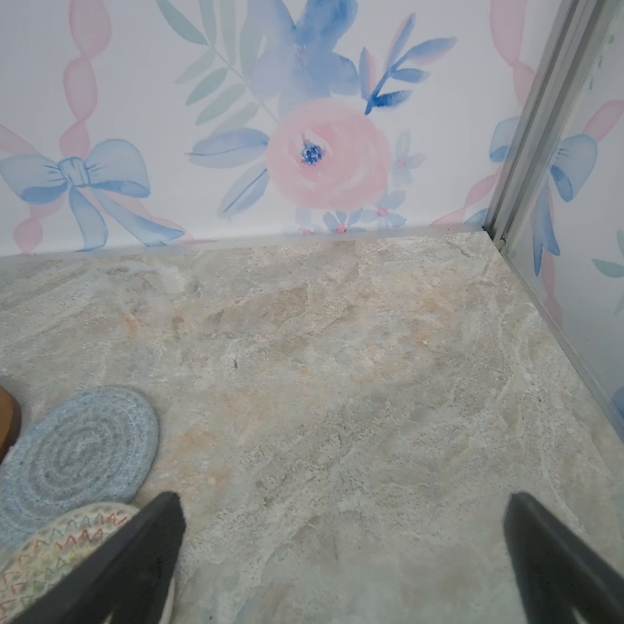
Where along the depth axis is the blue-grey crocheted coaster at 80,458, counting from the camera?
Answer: 25.3cm
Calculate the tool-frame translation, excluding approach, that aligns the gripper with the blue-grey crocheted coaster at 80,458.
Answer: 18.7cm left / 11.5cm down
